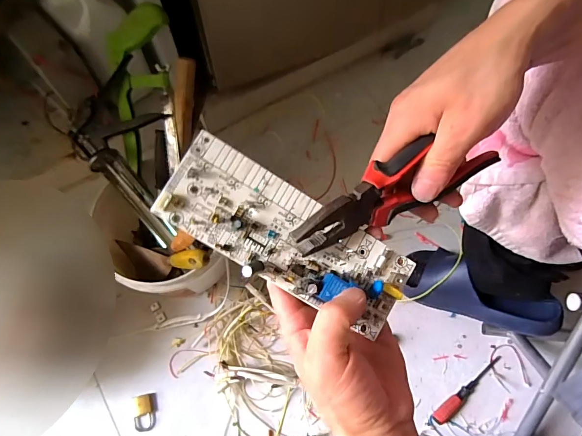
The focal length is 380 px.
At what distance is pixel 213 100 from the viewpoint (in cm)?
81.2

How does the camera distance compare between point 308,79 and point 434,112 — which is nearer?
point 434,112

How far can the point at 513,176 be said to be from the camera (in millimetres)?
426

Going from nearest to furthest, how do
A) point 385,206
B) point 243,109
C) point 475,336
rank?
point 385,206 → point 475,336 → point 243,109

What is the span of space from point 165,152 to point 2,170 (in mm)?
366

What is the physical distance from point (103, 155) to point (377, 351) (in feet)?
1.766

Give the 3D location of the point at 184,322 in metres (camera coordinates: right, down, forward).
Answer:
(-0.199, 0.197, 0.695)

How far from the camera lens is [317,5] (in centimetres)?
70.6

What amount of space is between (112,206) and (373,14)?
672 millimetres

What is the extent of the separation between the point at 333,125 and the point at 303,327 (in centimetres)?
71.1

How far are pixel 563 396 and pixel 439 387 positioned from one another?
324mm

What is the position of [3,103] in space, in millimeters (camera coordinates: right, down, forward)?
(-591, -234, 791)

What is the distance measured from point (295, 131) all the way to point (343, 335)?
703 mm

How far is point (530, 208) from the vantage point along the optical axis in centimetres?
45.0

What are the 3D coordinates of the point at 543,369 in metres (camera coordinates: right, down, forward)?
(0.407, 0.246, 0.589)

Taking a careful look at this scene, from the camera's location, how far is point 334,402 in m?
0.226

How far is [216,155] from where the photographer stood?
27.6 centimetres

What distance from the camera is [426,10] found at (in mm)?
949

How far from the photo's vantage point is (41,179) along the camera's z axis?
744mm

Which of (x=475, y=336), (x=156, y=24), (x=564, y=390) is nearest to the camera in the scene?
(x=564, y=390)

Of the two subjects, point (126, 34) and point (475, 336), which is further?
point (475, 336)

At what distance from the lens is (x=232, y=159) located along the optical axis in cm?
27.8

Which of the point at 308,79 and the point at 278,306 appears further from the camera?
the point at 308,79
